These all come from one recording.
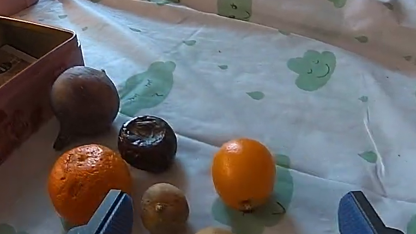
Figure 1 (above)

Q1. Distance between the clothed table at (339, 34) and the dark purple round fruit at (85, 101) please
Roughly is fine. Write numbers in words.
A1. Twenty-six centimetres.

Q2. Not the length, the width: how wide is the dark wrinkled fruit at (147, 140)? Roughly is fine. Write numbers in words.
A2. Four centimetres.

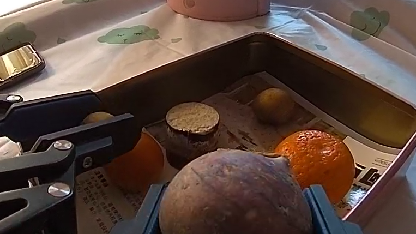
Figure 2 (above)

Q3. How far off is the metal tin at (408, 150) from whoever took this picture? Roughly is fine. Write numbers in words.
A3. Sixteen centimetres.

